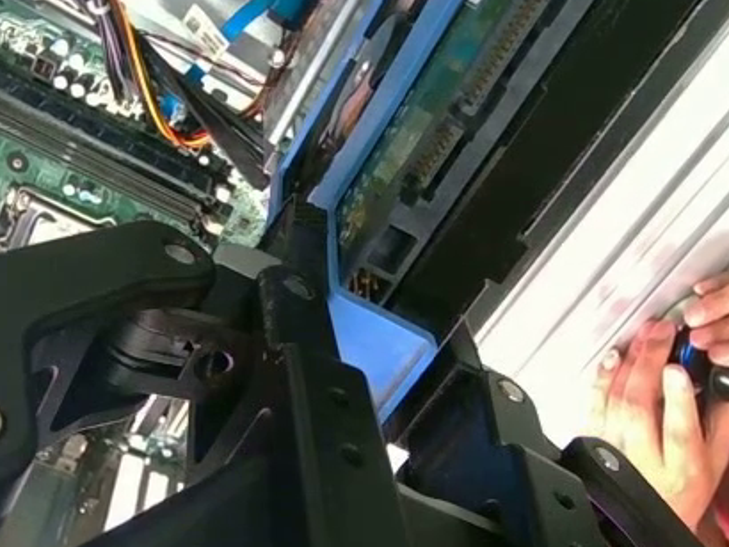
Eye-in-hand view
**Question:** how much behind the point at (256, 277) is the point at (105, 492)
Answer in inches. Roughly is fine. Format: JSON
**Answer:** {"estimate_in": 13}

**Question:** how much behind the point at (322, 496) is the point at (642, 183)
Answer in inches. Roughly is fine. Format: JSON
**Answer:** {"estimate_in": 15}

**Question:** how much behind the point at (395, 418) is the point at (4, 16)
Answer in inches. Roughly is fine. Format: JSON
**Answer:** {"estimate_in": 8}

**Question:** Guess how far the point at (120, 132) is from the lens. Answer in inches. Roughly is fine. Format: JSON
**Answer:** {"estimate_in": 15}

